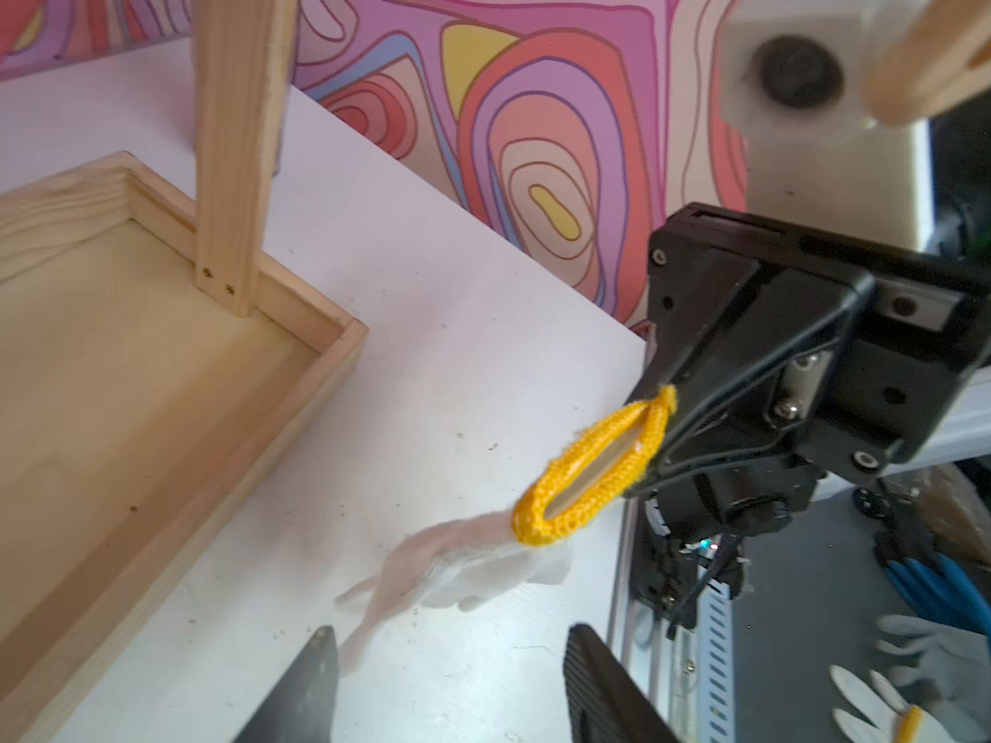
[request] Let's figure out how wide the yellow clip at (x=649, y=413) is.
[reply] 2.0 centimeters.
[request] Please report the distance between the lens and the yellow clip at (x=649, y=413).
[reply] 14.2 centimeters.
